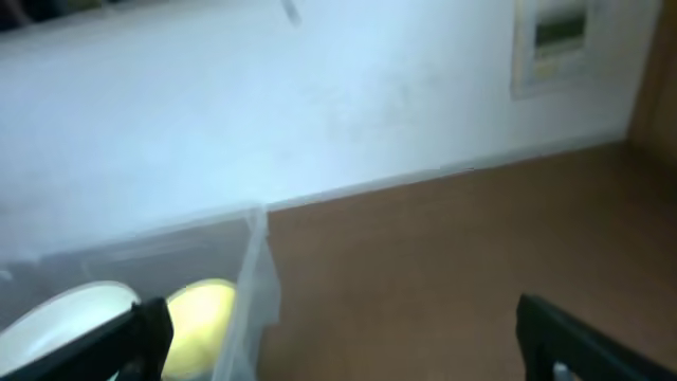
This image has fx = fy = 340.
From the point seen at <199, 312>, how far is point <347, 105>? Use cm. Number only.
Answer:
38.7
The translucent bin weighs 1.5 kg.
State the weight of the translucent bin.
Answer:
1.5 kg
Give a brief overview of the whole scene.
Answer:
A blurry view shows a brown surface meeting a pale wall, with a light rectangular fixture on the wall at the upper right. At the lower left is a translucent bin holding a white item and a yellow item. Two dark gripper fingers reach in from the bottom of the view.
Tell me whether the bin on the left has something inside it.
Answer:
Yes, the bin on the left has something inside it.
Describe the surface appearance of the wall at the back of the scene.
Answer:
The wall is pale and mostly plain, with a few faint smudges.
